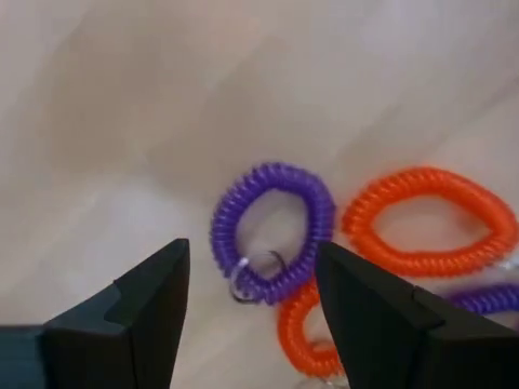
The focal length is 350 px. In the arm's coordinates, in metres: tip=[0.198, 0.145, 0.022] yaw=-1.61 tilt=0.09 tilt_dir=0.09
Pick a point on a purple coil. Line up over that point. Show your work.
Purple coil: pixel (274, 227)
Where the gripper would land: (254, 224)
Error right in the image ≈ 0.008 m
Error up in the image ≈ -0.001 m
Image right, in the arm's axes = (cos(yaw), sin(yaw)) = (cos(-1.61), sin(-1.61)) = (-0.039, -0.999)
Image up, in the arm's axes = (-sin(yaw), cos(yaw)) = (0.999, -0.039)
Move = error right * image right + error up * image up = 0.008 * (-0.039, -0.999) + (-0.001) * (0.999, -0.039) = (-0.001, -0.008) m
Target = tip + move = (0.198, 0.145) + (-0.001, -0.008) = (0.197, 0.137) m
Length of the move = sqrt((-0.001)^2 + (-0.008)^2) = 0.008 m
Lined up before moving (within 0.02 m)? 0.008 < 0.02, so yes
